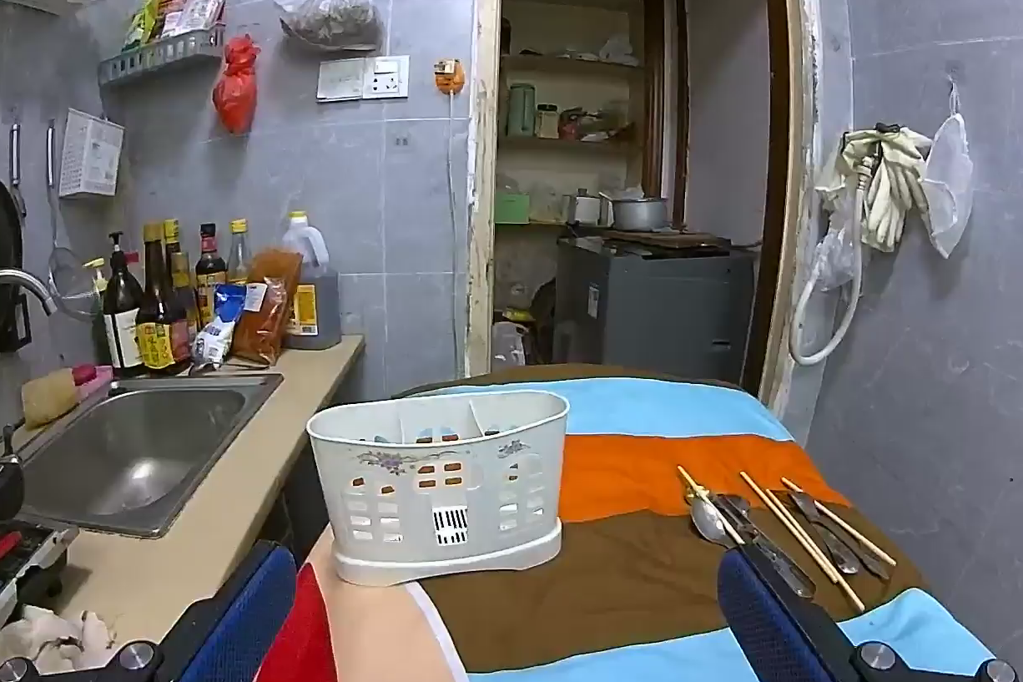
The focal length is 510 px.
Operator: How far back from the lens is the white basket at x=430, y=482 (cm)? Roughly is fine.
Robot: 34 cm
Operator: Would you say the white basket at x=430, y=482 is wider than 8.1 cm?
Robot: yes
